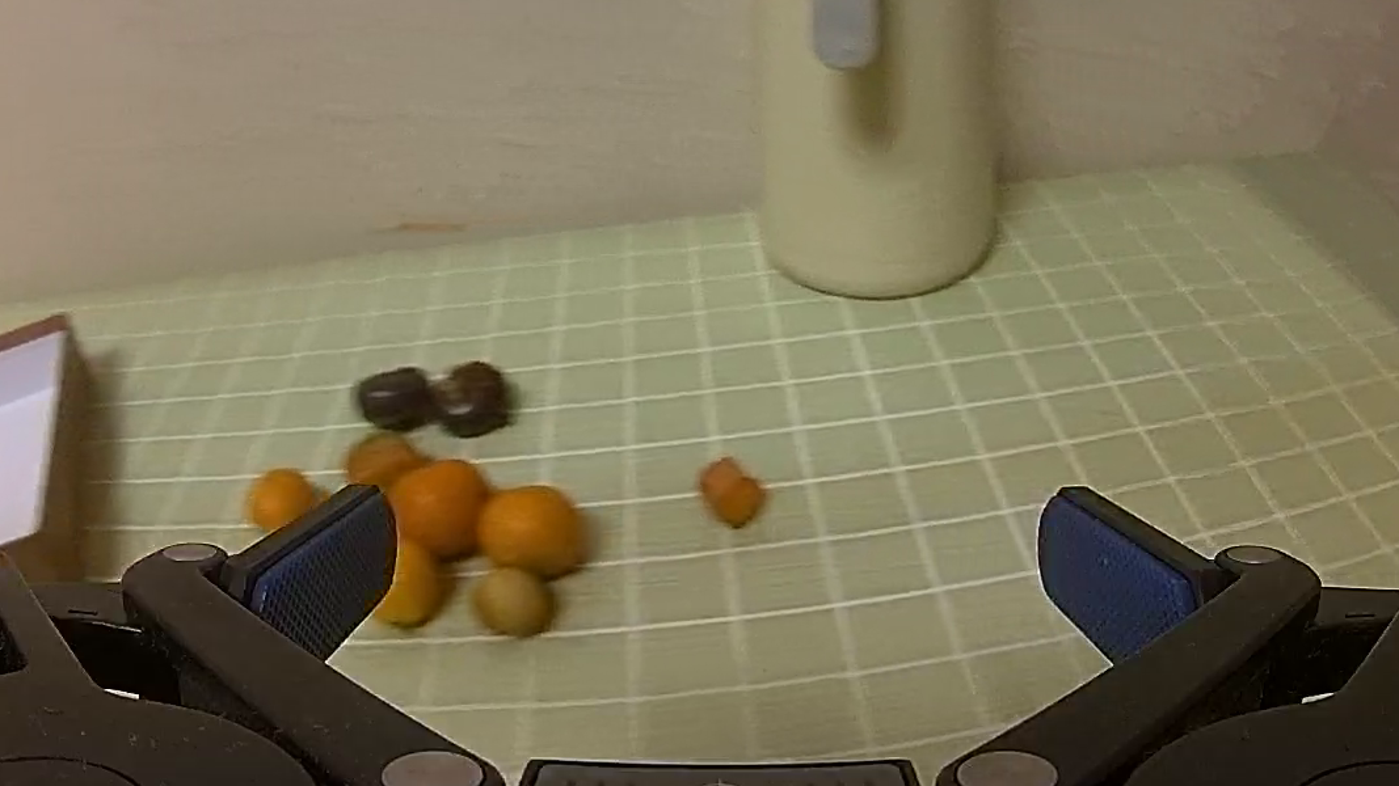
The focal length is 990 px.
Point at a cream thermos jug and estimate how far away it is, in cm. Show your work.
Pixel: (877, 118)
Edges: (757, 35), (991, 29)
Apparent size = sqrt((991 - 757)^2 + (35 - 29)^2) = 234 px
Actual size ≈ 11.7 cm
Distance from the camera = focal length * actual size / apparent size = 990 * 11.7 / 234 = 49.5 cm
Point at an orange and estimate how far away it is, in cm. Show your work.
Pixel: (527, 527)
Edges: (479, 533), (585, 533)
Apparent size = 585 - 479 = 106 px
Actual size ≈ 4.0 cm
Distance from the camera = focal length * actual size / apparent size = 990 * 4.0 / 106 = 37.4 cm
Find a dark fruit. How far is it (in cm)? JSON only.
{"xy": [396, 396], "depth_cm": 44.2}
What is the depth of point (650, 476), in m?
0.414
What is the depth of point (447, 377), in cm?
44.7
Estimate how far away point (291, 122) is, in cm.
58.5
